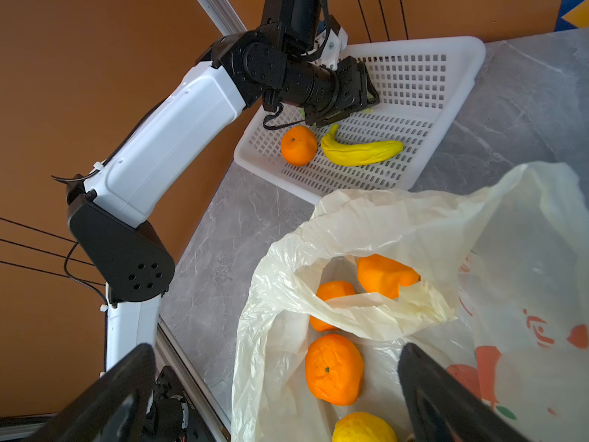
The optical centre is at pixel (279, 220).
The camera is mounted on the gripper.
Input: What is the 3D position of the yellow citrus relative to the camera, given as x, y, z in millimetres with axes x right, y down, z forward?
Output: (92, 204, 256)
